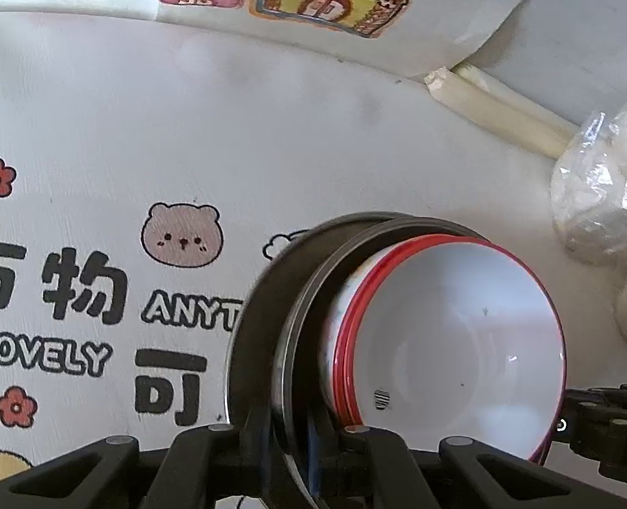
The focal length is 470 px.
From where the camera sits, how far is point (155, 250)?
210mm

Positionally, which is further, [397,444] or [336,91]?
[336,91]

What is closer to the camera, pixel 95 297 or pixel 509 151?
pixel 95 297

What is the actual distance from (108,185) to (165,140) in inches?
1.52

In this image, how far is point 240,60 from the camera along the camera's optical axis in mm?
258

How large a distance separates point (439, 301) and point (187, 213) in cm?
12.7

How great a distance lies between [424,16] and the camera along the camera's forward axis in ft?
0.82

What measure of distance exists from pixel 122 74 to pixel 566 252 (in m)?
0.33

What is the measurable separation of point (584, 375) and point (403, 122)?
0.22 meters

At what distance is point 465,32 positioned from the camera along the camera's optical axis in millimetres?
260

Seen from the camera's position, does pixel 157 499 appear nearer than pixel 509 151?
Yes

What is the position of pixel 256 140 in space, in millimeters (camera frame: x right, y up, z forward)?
(-31, 63, 247)

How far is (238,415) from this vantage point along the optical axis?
15.6cm

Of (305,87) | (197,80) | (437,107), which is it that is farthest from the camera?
(437,107)

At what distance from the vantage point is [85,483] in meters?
0.07

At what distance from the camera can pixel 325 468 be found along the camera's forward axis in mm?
94

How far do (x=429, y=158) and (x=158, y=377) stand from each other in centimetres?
20.9

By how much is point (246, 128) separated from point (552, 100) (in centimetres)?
24.1

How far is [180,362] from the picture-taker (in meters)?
0.20

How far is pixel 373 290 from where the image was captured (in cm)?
14.0

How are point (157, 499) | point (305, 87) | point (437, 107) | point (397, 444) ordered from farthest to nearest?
point (437, 107) > point (305, 87) > point (397, 444) > point (157, 499)

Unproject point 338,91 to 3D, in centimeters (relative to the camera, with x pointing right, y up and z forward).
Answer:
(1.6, 10.2, 27.7)

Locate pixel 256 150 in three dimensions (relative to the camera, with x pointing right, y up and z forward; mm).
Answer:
(-30, 57, 245)
